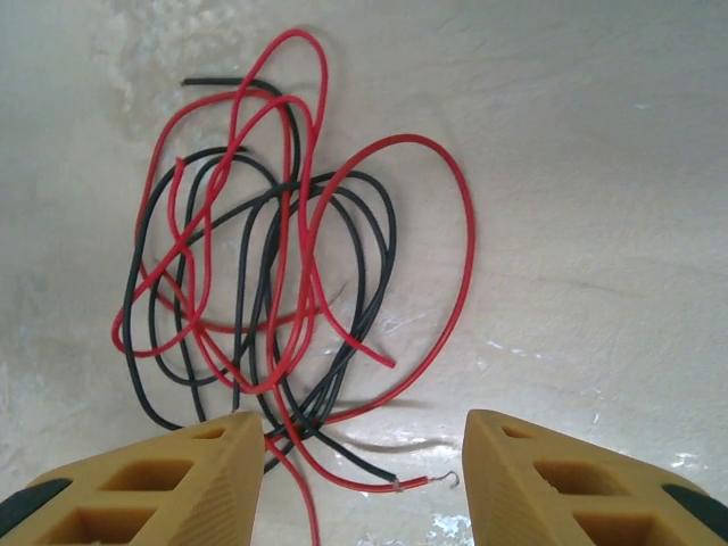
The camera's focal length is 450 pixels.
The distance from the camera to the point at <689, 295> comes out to 165mm.
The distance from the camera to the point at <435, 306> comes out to 196mm.
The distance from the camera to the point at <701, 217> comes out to 161mm.
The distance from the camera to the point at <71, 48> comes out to 246mm.
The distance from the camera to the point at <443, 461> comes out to 201mm.
